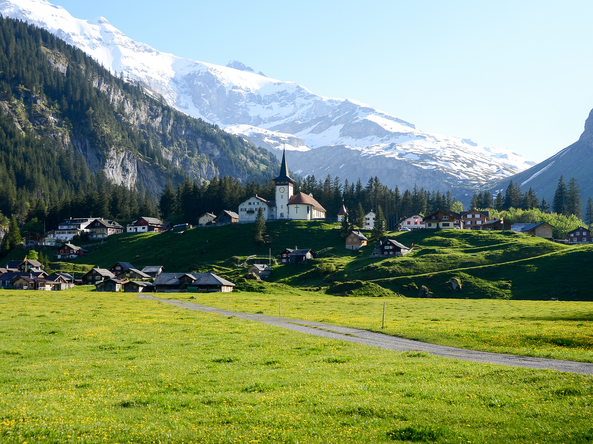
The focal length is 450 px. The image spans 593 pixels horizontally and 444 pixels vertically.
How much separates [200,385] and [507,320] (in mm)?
39940

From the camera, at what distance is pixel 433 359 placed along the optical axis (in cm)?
2383

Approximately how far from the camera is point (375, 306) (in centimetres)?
6909

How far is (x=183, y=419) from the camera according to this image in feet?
44.0

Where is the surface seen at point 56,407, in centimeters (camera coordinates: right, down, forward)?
(-769, 597, 1453)

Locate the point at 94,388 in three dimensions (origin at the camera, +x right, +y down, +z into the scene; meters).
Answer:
(-7.85, 6.50, 17.59)

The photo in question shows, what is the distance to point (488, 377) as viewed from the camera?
18404 mm

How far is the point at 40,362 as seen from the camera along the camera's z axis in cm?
2354

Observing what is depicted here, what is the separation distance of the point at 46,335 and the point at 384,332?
26.0m

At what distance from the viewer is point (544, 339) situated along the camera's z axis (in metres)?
31.3

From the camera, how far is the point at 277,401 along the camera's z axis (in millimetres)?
15093

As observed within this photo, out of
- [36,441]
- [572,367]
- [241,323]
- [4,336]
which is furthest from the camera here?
[241,323]

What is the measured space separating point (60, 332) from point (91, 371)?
1648 cm

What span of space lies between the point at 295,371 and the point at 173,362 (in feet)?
22.2

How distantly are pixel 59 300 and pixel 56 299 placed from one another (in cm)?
201

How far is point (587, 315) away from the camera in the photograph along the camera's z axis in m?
50.2

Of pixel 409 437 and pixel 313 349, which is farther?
pixel 313 349

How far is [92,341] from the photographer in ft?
101

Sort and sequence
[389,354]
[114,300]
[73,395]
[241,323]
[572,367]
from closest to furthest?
[73,395]
[572,367]
[389,354]
[241,323]
[114,300]

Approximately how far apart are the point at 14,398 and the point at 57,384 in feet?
8.49

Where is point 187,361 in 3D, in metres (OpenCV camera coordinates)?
(-5.63, 7.29, 23.40)

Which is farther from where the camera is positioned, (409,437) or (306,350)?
(306,350)

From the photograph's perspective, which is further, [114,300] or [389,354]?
[114,300]
